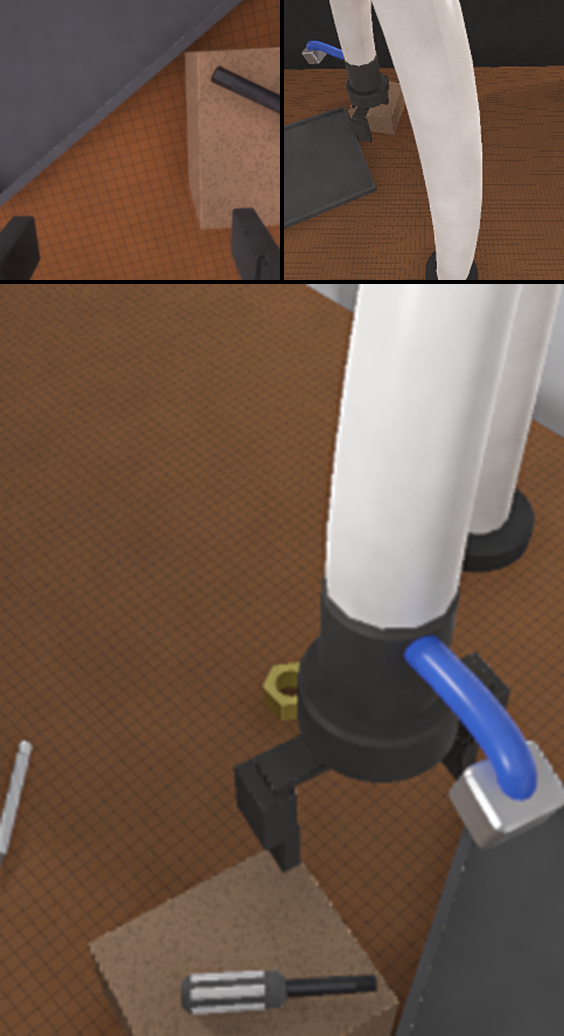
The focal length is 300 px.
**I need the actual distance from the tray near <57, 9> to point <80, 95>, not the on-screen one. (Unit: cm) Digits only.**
6.0

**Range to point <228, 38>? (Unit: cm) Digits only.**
20.9

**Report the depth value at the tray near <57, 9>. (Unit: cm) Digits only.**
20.6

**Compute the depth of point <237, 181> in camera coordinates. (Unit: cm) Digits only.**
17.0

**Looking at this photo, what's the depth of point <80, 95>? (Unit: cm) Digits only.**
22.2

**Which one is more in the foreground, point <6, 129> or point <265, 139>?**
point <265, 139>

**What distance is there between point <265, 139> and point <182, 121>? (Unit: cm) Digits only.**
7.5

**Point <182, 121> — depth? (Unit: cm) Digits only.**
22.7

